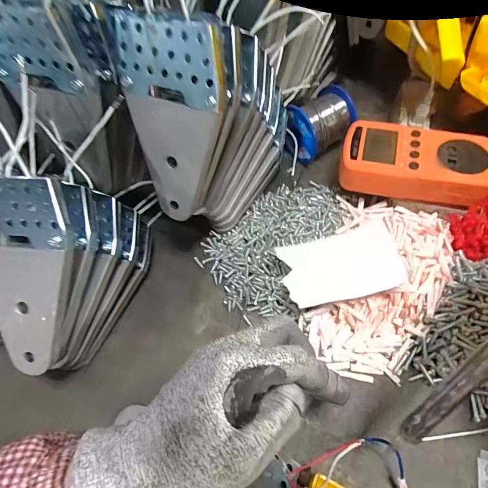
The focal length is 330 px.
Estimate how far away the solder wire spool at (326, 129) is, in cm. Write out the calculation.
Endpoints: (288, 129), (351, 97)
True size ≈ 7.8 cm
Size in the image = √((351 − 288)² + (129 − 97)²) = 71 px
Depth = focal length × true size / size in the image = 330 × 7.8 / 71 = 36.3 cm
